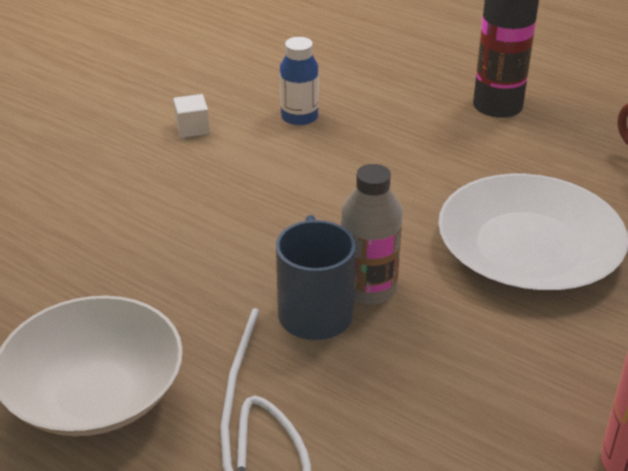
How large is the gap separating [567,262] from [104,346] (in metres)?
0.445

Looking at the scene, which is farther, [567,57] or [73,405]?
[567,57]

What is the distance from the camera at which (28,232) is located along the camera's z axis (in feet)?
3.352

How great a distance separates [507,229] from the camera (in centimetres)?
101.8

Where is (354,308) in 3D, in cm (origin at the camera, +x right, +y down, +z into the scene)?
(3.8, 6.8, 93.3)

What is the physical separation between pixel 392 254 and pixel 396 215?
4.1 cm

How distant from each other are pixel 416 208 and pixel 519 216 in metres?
0.106

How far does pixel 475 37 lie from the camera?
1.345 metres

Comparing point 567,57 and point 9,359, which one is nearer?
point 9,359

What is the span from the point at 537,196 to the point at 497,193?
4.1 cm

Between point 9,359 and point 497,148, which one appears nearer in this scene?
point 9,359

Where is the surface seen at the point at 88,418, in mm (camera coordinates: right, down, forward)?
(-184, 149, 825)

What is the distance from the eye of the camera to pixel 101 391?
84.8 centimetres

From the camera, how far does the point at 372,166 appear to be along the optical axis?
2.908 feet

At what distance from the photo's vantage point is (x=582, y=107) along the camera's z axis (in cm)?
120.8

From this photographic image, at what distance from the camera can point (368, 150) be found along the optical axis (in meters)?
1.136

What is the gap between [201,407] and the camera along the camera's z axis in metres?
0.839
